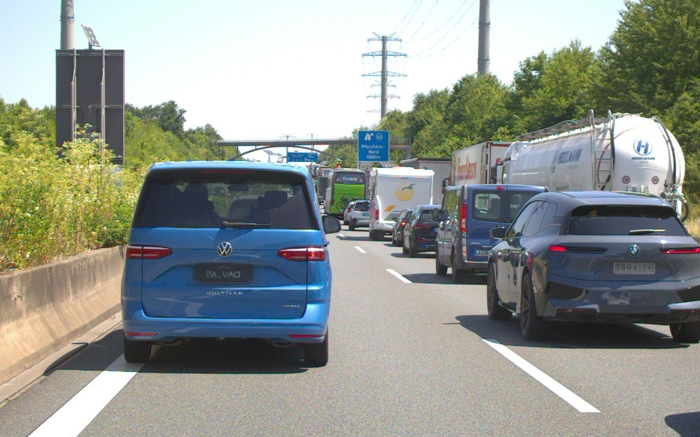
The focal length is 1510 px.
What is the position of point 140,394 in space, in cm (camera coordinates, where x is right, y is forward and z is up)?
(-163, 1172, -136)

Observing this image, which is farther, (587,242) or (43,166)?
(587,242)

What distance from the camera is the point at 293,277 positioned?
43.0ft

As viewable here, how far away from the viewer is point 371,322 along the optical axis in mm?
19314

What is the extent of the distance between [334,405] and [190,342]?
282cm

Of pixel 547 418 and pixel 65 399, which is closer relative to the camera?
pixel 547 418

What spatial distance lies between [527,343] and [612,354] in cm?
150

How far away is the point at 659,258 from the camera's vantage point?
625 inches

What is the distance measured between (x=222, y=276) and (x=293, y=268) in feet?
2.09

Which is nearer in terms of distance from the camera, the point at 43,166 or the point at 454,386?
the point at 454,386

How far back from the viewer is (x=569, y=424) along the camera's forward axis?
34.6ft

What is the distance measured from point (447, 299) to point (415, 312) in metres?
3.41

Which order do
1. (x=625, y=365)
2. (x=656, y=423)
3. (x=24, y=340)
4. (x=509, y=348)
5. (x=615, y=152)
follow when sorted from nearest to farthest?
(x=656, y=423) < (x=24, y=340) < (x=625, y=365) < (x=509, y=348) < (x=615, y=152)

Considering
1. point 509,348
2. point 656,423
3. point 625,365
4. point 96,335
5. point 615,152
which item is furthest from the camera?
point 615,152

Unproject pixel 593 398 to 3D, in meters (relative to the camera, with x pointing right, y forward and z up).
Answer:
(1.93, 11.99, -1.42)

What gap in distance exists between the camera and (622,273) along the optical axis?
15.7 metres

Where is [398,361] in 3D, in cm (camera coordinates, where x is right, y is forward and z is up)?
(47, 1452, -136)

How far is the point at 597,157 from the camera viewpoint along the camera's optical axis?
121ft

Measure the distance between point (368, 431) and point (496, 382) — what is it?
313cm

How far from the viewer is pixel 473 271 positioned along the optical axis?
29.1 meters

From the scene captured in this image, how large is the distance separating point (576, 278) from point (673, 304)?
1046mm

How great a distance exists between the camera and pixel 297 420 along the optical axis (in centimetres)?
1063

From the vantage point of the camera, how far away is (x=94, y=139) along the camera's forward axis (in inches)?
1004
